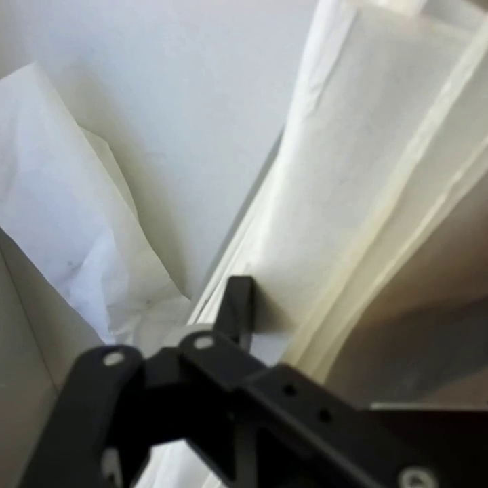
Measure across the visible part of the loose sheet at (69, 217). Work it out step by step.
Physical size ≈ 8.4 cm
Edges: (24, 253), (122, 176)
Size in pixels = √((122 - 24)² + (253 - 176)²) = 125 px
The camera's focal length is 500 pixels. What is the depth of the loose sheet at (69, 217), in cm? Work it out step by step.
Distance = focal length · physical size / size in pixels = 500 · 8.4 / 125 = 33.6 cm
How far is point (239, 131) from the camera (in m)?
0.314
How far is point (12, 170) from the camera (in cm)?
30.9
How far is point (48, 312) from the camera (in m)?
0.408
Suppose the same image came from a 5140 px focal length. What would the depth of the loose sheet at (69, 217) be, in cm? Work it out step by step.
Distance = focal length · physical size / size in pixels = 5140 · 8.4 / 125 = 345.4 cm
